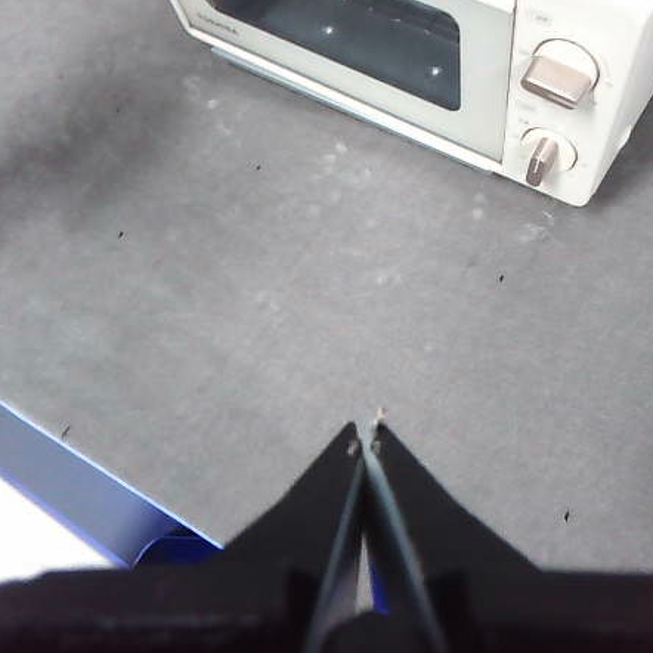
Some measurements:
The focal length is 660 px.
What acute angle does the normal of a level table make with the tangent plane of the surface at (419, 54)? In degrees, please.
18°
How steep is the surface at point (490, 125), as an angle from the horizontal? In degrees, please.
88°
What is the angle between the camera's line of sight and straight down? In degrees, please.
23°
